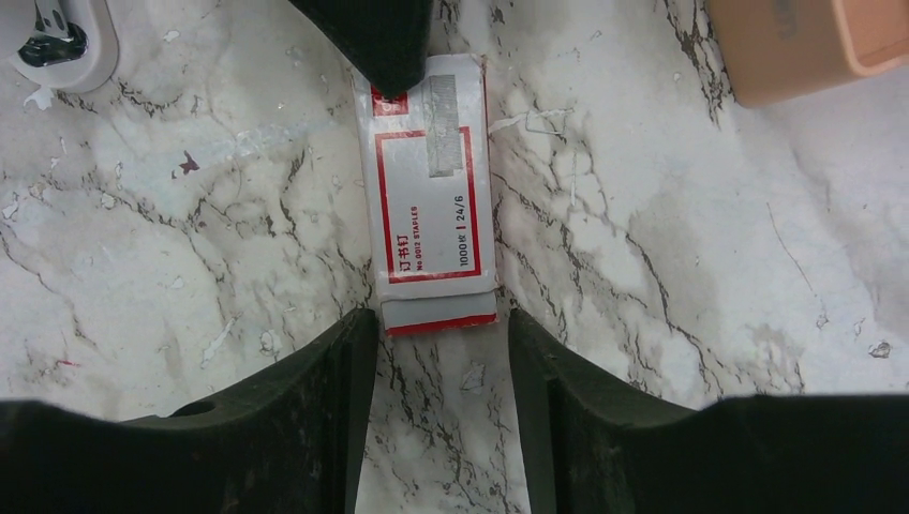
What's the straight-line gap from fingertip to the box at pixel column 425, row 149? It's 2.1 in.
